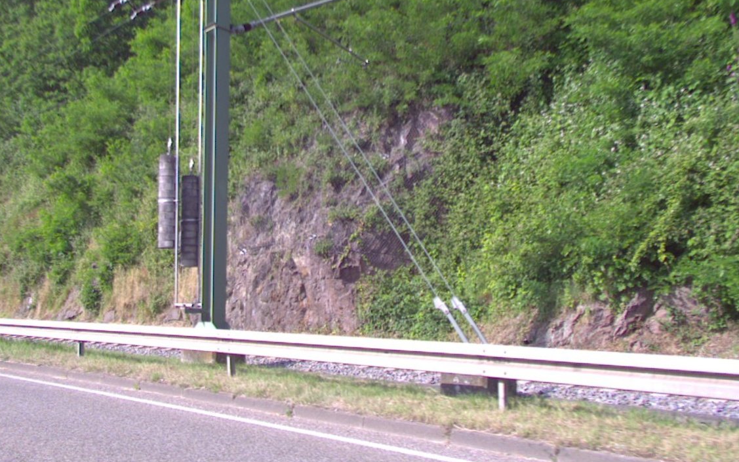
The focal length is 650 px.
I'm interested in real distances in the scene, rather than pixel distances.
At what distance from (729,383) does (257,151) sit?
1874 cm

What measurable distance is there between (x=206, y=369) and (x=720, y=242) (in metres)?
9.79

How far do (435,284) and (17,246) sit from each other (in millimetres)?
21578

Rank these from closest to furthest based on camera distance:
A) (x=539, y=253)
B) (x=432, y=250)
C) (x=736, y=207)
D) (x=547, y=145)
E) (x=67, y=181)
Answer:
(x=736, y=207)
(x=539, y=253)
(x=547, y=145)
(x=432, y=250)
(x=67, y=181)

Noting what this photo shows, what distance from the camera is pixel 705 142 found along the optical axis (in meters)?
13.5

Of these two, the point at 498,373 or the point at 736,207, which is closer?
the point at 498,373

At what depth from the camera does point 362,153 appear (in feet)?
65.6

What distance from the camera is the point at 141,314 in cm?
2307

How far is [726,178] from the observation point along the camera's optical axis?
1312 cm

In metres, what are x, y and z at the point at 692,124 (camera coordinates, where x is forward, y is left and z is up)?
(14.64, -6.74, 2.15)

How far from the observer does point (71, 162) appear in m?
32.9

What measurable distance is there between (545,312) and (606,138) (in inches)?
169

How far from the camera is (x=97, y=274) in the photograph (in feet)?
80.9

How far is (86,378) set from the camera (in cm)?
972

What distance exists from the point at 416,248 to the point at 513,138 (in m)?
3.94

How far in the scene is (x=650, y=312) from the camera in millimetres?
13460

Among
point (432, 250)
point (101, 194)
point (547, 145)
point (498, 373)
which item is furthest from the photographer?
point (101, 194)

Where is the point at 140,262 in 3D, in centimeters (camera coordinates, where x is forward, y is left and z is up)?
(2463, 887, -117)

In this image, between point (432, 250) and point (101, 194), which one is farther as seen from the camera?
point (101, 194)

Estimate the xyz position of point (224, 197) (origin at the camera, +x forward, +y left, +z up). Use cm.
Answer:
(1095, 246, 55)

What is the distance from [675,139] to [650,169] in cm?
153

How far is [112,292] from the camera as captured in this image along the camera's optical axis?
24.6m

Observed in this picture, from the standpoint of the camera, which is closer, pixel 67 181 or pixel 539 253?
pixel 539 253
